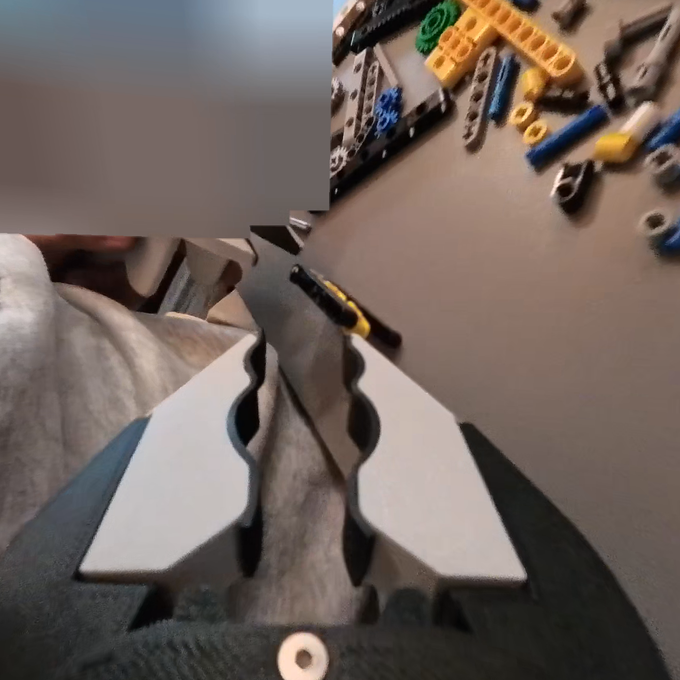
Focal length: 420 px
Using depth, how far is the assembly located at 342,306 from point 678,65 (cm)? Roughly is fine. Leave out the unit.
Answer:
12
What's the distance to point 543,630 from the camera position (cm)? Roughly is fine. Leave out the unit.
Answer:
6
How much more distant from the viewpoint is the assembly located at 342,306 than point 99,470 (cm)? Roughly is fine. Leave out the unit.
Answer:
9
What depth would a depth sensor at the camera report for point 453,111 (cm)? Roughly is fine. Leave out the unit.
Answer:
19
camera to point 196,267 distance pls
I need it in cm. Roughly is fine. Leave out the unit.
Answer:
24
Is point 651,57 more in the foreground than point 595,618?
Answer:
no
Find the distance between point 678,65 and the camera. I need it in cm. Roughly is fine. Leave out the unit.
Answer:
14
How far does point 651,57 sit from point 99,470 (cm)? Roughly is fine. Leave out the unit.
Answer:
18
